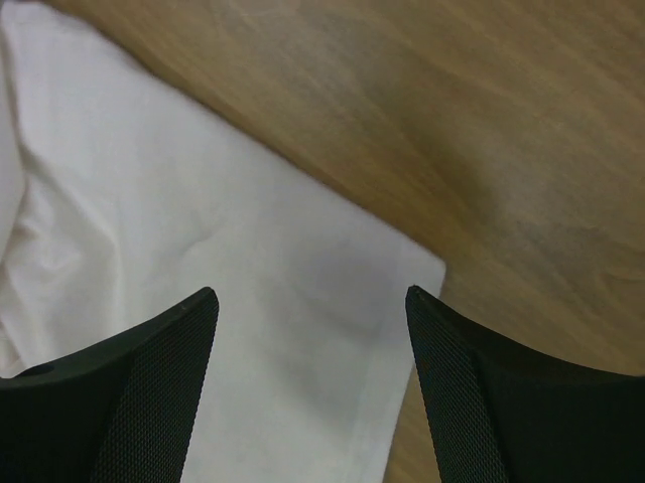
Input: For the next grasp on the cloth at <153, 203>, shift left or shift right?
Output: Left
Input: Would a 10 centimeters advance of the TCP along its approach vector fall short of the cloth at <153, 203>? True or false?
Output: False
